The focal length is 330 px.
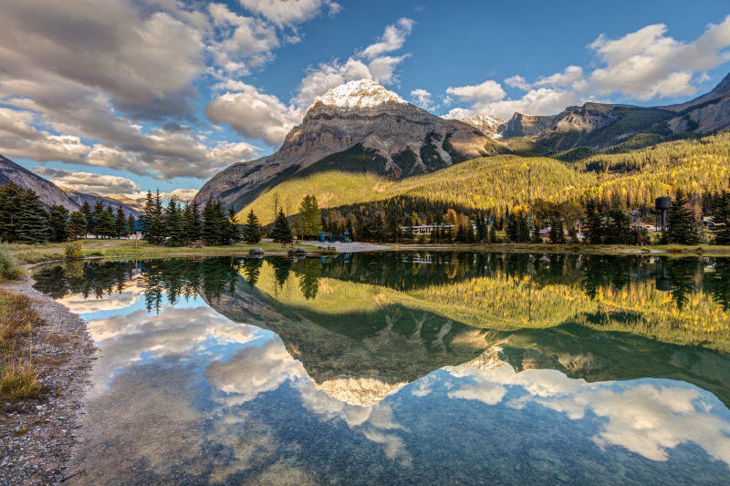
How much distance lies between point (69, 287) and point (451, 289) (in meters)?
35.2

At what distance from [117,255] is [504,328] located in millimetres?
74569

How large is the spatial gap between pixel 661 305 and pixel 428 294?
16950 millimetres

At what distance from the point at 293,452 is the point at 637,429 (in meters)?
9.15

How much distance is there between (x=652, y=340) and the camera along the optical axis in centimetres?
1655

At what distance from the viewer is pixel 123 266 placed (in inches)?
1992

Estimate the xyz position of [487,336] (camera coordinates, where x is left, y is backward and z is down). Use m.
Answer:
(-6.64, -17.73, 5.03)

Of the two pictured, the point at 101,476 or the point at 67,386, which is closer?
the point at 101,476

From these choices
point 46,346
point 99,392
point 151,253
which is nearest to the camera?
point 99,392

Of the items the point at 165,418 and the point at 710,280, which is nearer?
the point at 165,418

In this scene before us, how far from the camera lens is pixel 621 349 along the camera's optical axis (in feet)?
49.8

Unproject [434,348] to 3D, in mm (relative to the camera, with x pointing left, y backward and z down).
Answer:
(-3344, -15711, 5071)

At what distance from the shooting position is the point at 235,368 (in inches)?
501

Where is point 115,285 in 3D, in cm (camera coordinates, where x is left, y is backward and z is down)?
(2379, -3127, 409)

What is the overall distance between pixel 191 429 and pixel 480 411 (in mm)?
8086

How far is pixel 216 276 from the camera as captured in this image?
39344mm

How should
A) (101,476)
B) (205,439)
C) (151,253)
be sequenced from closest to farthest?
1. (101,476)
2. (205,439)
3. (151,253)

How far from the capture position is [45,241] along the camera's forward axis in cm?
7088

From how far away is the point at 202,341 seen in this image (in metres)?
16.0

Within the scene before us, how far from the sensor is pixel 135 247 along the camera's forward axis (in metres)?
73.4

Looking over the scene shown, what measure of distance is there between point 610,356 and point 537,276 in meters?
30.6

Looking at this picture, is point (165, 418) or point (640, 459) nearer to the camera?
point (640, 459)

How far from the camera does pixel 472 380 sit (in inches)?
480
